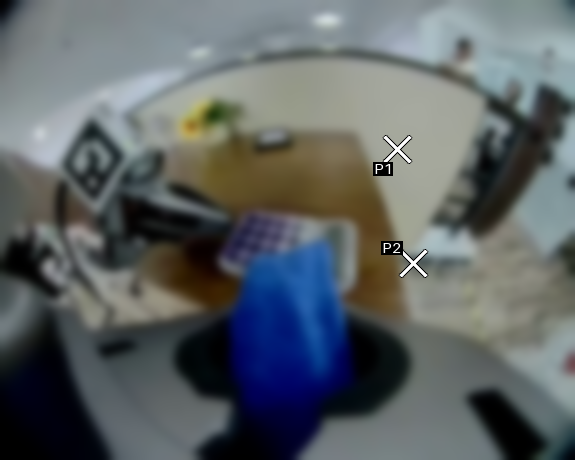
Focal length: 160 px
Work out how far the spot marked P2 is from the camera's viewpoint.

Roughly 87.3 centimetres.

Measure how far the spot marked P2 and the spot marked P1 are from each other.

Roughly 78.0 centimetres.

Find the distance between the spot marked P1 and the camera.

Roughly 49.0 centimetres.

